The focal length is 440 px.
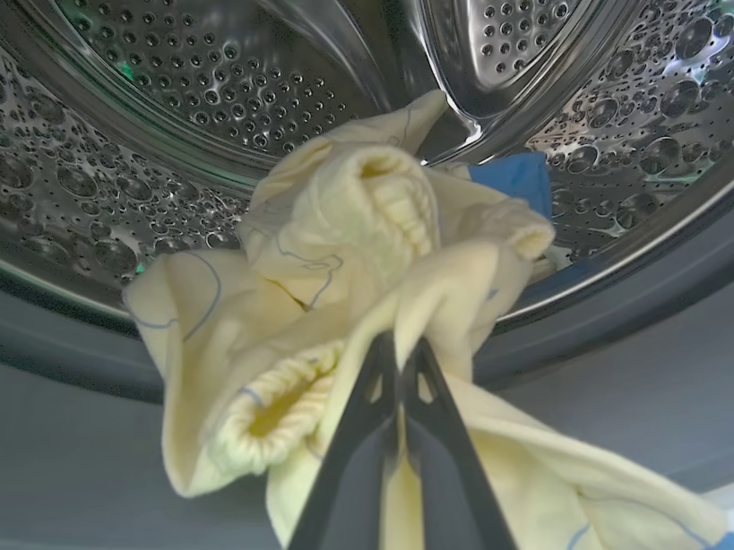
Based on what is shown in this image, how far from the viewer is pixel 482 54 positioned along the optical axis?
313 mm

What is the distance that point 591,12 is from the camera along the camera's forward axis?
28.5 centimetres

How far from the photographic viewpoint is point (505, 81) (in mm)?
325

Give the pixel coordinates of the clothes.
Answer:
(320, 257)

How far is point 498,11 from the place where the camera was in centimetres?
29.5

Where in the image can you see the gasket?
[711, 257]
